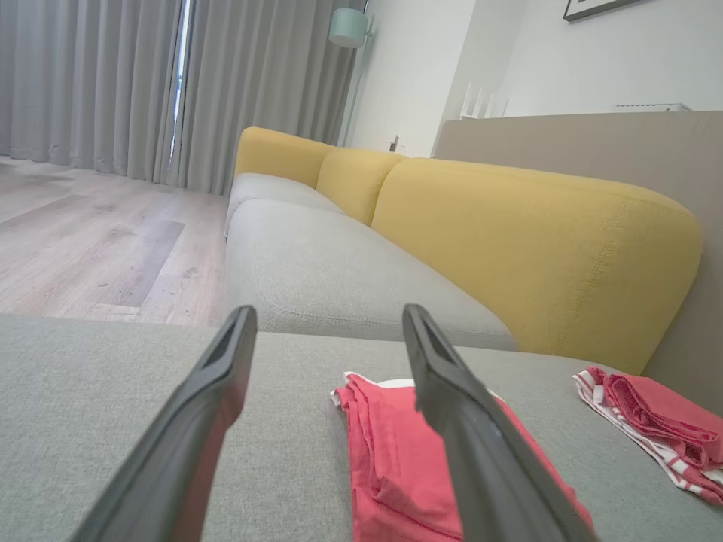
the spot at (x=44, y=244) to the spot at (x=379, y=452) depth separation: 1.12 metres.
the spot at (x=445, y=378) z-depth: 0.08 metres.
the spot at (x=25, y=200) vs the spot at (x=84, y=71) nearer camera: The spot at (x=25, y=200).
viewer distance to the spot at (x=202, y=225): 2.23 metres.
